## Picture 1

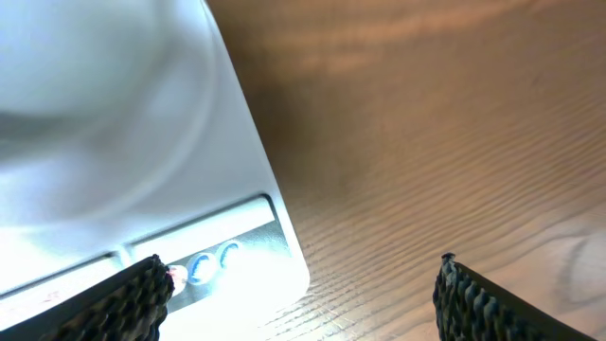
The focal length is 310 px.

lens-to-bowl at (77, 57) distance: 12 cm
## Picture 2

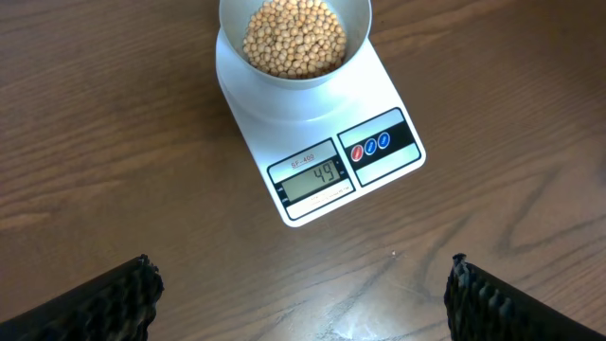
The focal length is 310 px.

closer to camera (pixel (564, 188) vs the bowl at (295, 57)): The bowl at (295, 57)
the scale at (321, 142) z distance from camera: 29 cm
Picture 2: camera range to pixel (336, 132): 29 cm
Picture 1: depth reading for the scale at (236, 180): 15 cm
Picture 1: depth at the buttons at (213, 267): 15 cm
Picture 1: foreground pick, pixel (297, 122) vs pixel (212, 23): Pixel (212, 23)
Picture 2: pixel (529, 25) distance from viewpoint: 34 cm
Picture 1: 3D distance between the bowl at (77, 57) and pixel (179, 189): 7 cm
